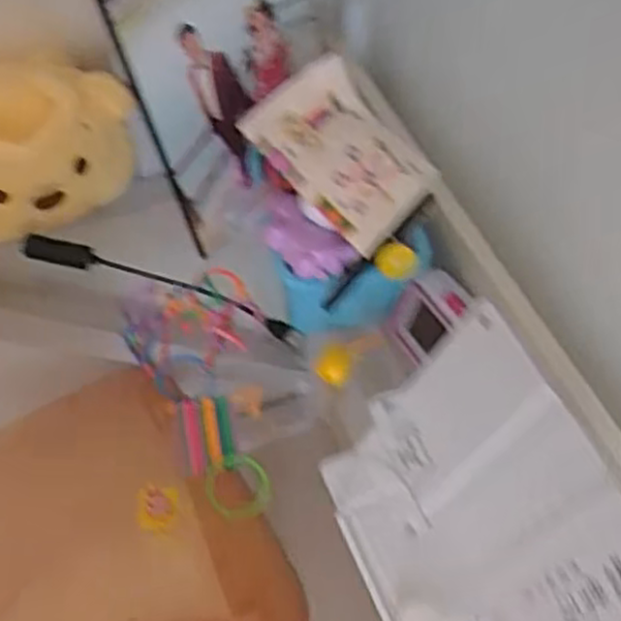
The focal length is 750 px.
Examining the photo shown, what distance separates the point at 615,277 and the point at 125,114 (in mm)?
614

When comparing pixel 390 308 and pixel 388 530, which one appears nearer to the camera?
pixel 388 530

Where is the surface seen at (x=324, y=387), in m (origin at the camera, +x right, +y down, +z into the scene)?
(0.023, 0.130, 1.283)

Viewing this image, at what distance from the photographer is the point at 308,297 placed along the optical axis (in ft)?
1.981

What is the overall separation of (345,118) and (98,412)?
504mm

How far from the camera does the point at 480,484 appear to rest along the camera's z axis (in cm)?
49.5

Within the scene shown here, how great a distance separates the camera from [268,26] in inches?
25.26

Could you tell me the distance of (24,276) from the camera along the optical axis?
87.5 cm

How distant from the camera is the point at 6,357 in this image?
868 millimetres

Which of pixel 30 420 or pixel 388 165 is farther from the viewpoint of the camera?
pixel 30 420

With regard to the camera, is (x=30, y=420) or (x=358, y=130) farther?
(x=30, y=420)

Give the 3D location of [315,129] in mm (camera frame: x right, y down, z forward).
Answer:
(3, -138, 577)

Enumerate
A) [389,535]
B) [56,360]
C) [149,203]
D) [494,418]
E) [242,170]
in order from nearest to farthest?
[494,418], [389,535], [242,170], [149,203], [56,360]

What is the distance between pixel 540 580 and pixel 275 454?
908 millimetres

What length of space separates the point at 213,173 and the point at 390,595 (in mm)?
379

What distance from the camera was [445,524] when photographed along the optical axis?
20.44 inches

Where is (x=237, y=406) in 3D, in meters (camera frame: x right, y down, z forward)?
(-0.126, 0.166, 1.300)

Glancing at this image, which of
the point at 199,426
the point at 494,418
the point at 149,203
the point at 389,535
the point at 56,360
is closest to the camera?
the point at 494,418

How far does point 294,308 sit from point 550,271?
45.8 cm

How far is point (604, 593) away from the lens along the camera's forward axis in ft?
1.392

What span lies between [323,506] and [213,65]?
890 mm

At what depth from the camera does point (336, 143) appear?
598mm

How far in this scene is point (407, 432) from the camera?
0.548 metres
